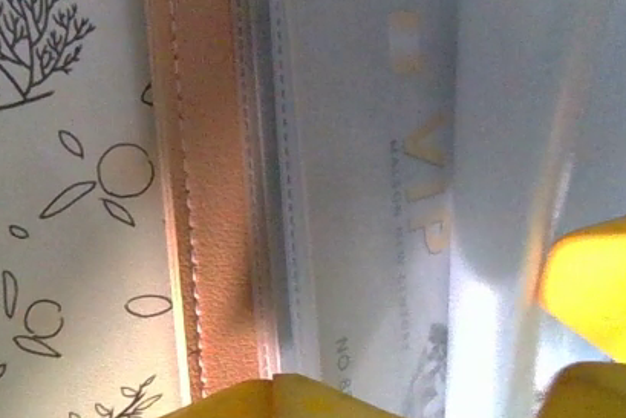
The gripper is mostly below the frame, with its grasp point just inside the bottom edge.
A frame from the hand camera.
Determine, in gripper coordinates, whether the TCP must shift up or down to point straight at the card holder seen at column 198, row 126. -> For pointing at the card holder seen at column 198, row 126, the required vertical shift in the tool frame is up.
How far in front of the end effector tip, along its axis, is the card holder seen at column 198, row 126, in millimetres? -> 21 mm or so.
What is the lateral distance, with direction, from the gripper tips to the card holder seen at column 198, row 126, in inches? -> Estimate: 0.5 in left.
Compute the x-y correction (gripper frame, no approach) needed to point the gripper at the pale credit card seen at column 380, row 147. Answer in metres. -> The gripper should go 0.019 m right and 0.031 m up.
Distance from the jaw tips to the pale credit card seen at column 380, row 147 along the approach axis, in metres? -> Approx. 0.031 m.
